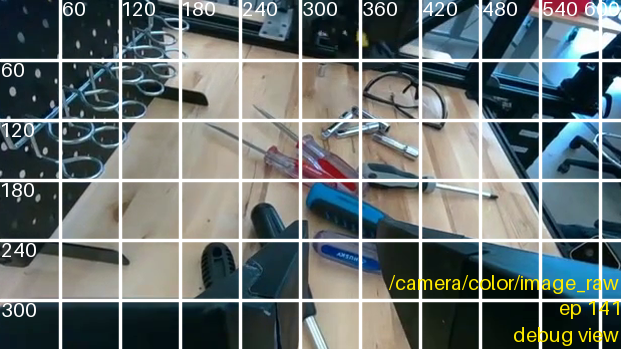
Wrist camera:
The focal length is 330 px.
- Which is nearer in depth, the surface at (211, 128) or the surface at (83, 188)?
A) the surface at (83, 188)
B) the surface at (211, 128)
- A
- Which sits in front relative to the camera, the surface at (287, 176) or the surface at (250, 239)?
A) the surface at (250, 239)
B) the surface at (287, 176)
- A
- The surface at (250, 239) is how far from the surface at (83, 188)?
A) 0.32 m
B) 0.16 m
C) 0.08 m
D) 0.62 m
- B
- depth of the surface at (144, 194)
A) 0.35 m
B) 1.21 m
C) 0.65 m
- A
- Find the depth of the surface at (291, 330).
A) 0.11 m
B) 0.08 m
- B
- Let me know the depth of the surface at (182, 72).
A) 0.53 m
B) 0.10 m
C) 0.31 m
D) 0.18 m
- A
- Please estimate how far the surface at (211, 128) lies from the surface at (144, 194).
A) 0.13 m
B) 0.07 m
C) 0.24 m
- A
